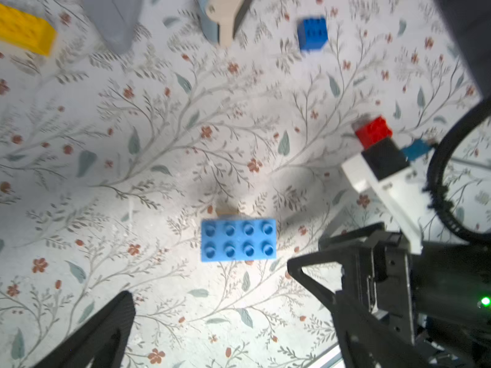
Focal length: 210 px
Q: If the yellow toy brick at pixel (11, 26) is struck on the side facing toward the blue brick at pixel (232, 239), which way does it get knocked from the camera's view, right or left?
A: left
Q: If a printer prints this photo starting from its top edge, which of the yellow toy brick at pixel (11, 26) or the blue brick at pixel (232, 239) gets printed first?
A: the yellow toy brick
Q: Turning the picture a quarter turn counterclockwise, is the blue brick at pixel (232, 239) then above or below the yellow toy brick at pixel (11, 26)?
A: above
